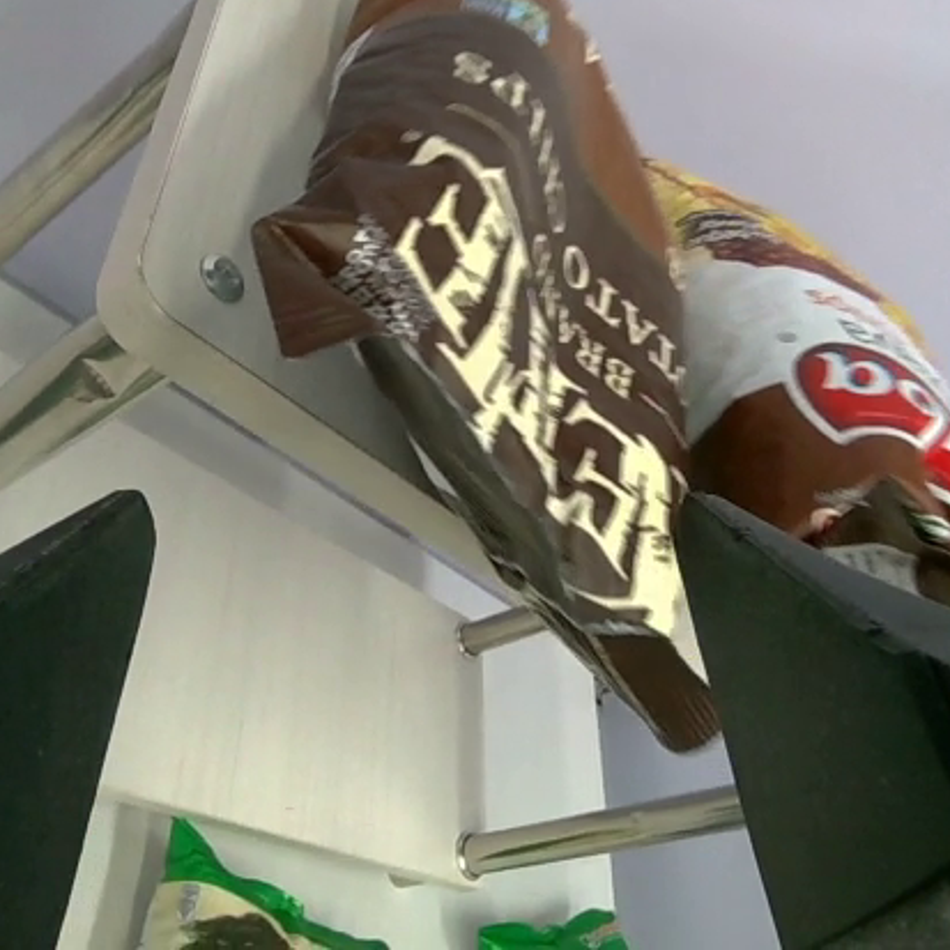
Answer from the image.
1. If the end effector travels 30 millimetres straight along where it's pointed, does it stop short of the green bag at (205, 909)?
no
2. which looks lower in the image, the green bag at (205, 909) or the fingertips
The green bag at (205, 909) is lower in the image.
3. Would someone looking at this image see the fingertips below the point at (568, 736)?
No.
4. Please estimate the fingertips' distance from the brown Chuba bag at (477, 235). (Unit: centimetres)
My estimate: 5.7 centimetres.
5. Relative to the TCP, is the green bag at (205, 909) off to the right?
no
